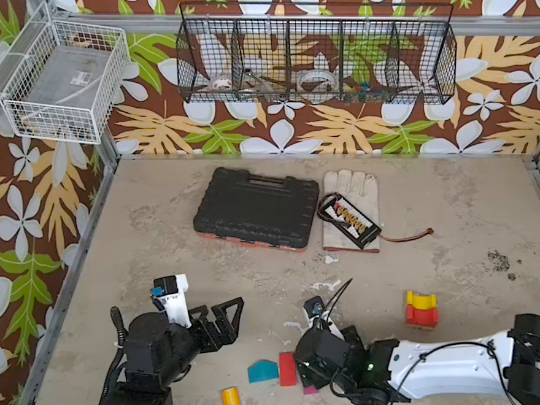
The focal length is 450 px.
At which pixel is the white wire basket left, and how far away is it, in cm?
(64, 82), 87.3 cm
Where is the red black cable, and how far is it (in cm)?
(431, 230), 107.4 cm
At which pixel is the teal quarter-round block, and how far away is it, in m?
(258, 372), 0.864 m
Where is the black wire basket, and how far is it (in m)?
(237, 51), 0.978 m
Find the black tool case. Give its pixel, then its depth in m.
(273, 214), 1.059 m
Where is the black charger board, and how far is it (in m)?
(351, 221), 1.056 m
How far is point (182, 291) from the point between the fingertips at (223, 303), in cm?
10.6
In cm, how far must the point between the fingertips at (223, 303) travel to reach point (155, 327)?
19.7
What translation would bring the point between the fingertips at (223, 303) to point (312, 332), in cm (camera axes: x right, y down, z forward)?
16.4, 1.2, -14.8
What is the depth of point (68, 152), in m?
1.06
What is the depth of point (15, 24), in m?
0.85
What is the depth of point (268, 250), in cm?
102.4
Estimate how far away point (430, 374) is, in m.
0.55
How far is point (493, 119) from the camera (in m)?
1.17
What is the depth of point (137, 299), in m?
0.96
